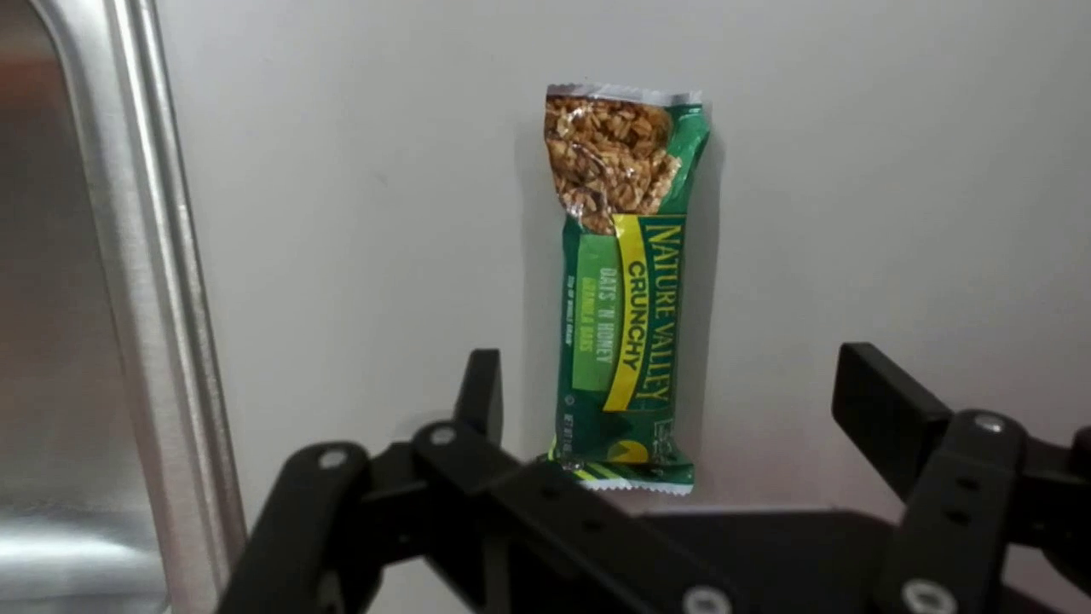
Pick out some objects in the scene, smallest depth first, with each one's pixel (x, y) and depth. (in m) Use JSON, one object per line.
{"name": "green granola bar", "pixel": [623, 161], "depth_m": 0.199}
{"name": "stainless steel sink", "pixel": [118, 489], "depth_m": 0.253}

